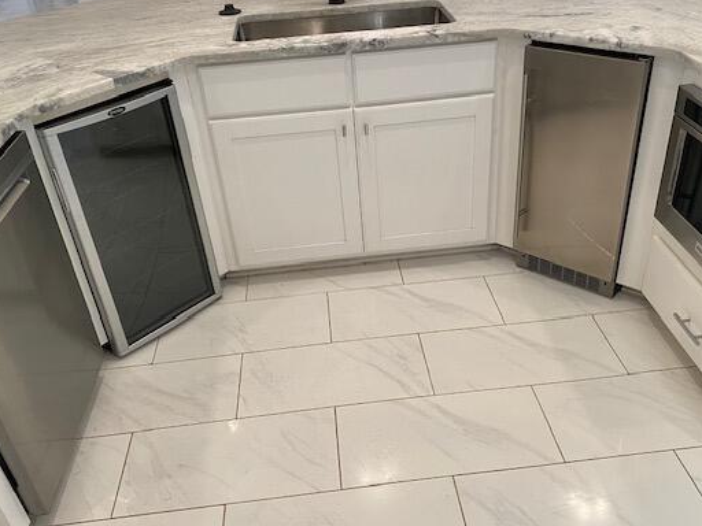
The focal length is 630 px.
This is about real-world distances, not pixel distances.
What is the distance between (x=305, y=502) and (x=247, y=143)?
48.0 inches

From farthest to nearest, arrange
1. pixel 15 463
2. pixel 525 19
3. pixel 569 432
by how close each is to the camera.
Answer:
pixel 525 19
pixel 569 432
pixel 15 463

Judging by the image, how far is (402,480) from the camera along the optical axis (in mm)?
1686

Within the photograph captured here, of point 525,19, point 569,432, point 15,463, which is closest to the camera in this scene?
point 15,463

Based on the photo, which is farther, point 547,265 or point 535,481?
point 547,265

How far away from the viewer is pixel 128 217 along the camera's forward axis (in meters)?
2.04

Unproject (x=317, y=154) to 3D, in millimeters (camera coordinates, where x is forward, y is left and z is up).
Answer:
(2273, 119, 390)

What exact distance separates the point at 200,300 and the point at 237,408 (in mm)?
576

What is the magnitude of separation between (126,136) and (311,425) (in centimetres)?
104

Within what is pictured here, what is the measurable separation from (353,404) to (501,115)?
3.77 feet

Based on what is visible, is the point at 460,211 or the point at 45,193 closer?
the point at 45,193

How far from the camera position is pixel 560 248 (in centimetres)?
232

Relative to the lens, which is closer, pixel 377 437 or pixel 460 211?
pixel 377 437

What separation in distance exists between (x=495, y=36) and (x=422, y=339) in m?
1.05

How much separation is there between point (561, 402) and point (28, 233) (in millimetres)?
1550

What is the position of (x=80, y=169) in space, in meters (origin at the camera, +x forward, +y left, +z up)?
(1.87, 0.79, 0.27)

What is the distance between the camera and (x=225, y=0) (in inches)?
106

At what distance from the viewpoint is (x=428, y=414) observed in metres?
1.88

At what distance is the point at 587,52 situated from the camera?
1955 millimetres

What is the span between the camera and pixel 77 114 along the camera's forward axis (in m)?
1.82

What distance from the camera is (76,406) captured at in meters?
1.81

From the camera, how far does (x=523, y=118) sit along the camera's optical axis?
2.20 metres

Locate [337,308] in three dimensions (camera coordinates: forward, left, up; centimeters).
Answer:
(237, 5, -17)
